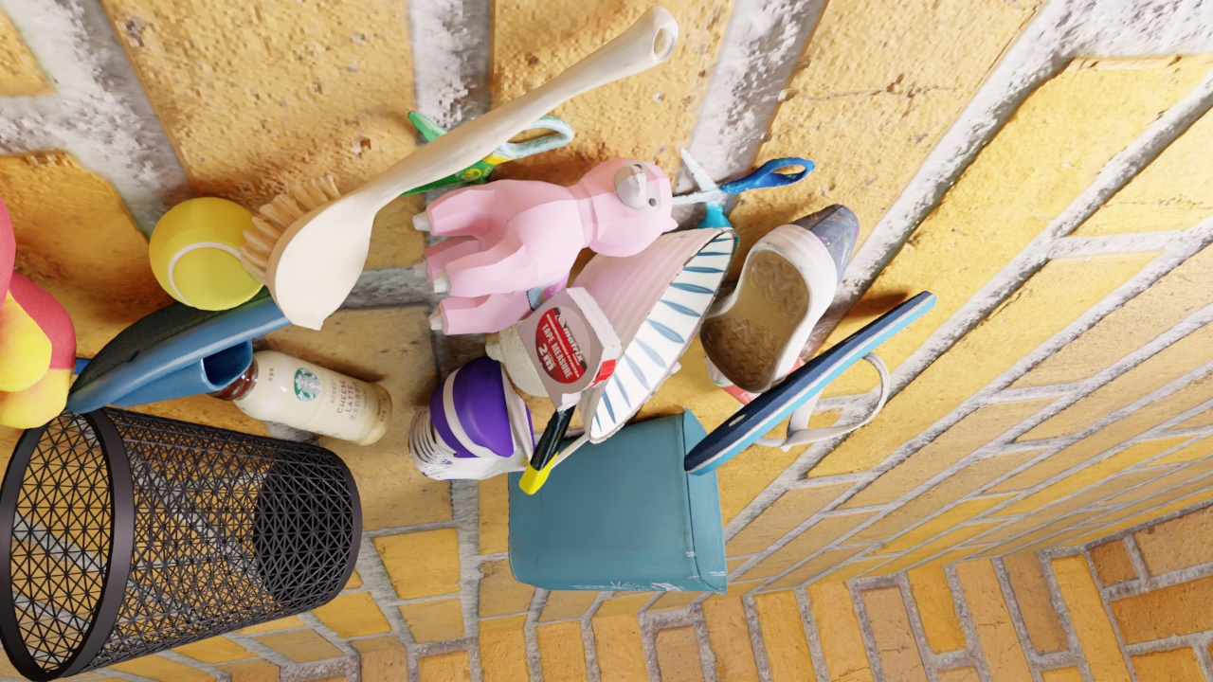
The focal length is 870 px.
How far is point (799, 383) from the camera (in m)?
0.71
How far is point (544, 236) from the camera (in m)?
0.50
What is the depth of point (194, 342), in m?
0.54
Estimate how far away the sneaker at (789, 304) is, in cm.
69.3
